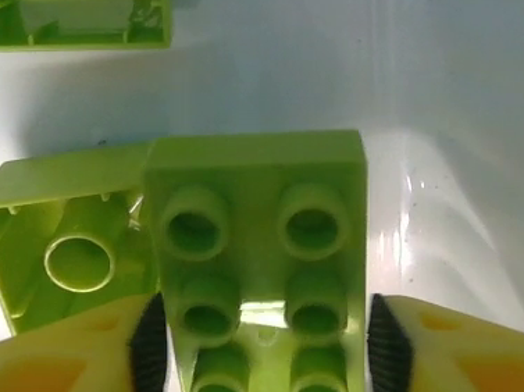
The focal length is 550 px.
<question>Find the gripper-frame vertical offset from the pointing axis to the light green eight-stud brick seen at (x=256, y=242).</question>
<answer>1.8cm up</answer>
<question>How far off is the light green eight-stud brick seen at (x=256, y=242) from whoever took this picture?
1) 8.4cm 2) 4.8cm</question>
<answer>1)</answer>
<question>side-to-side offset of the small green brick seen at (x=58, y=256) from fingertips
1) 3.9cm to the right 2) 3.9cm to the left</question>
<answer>2)</answer>
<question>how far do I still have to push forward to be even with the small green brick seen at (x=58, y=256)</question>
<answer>1.1cm</answer>
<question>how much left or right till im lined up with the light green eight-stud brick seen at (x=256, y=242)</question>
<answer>0.2cm to the left</answer>
